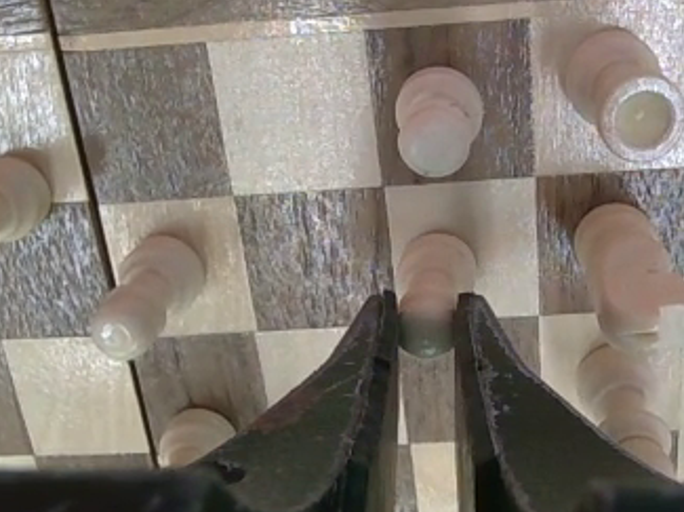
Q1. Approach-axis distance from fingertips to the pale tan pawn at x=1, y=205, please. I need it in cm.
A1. 1.7

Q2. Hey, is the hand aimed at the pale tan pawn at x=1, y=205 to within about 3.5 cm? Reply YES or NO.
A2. NO

